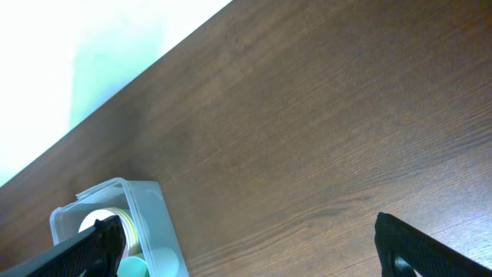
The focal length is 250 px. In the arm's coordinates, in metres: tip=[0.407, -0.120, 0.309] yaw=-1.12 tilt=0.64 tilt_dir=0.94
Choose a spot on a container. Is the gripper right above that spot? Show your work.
Container: pixel (132, 195)
Spot straight below the gripper: (311, 184)
Gap right in the image ~ -0.267 m
Gap up in the image ~ -0.021 m
Image right, in the arm's axes = (cos(yaw), sin(yaw)) = (cos(-1.12), sin(-1.12)) = (0.436, -0.900)
Image up, in the arm's axes = (-sin(yaw), cos(yaw)) = (0.900, 0.436)
Move = gap right * image right + gap up * image up = -0.267 * (0.436, -0.900) + (-0.021) * (0.900, 0.436) = (-0.135, 0.231) m
Goal = tip + move = (0.407, -0.120) + (-0.135, 0.231) = (0.272, 0.111) m
Distance to move = sqrt((-0.135)**2 + 0.231**2) = 0.268 m
Lined up (within 0.02 m)? 0.268 >= 0.02, so no
